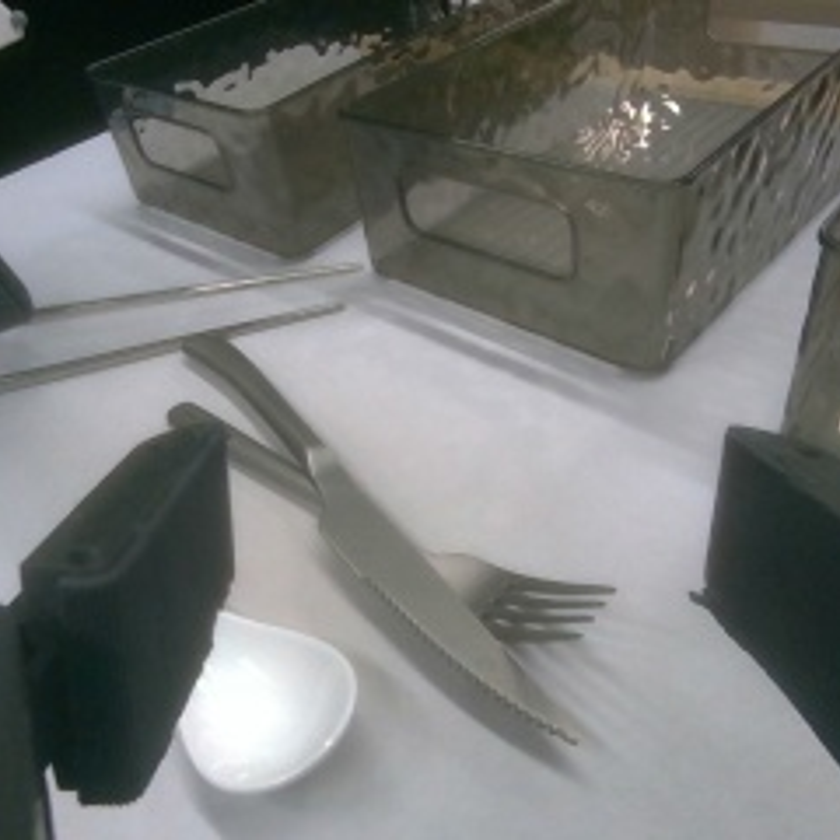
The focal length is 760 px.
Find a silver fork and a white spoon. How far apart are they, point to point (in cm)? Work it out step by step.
Silver fork: at (530, 607), depth: about 21.4 cm
White spoon: at (271, 705), depth: about 20.2 cm
Gap across the image: about 7.4 cm
Depth gap = 21.4 - 20.2 = 1.2 cm
Distance = sqrt(gap across the image^2 + depth gap^2) = sqrt(7.4^2 + 1.2^2) = 7.5 cm
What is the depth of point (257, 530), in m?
0.251
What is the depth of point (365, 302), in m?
0.343
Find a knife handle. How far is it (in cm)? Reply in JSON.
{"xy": [208, 348], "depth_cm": 32.7}
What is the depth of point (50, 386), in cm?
32.8
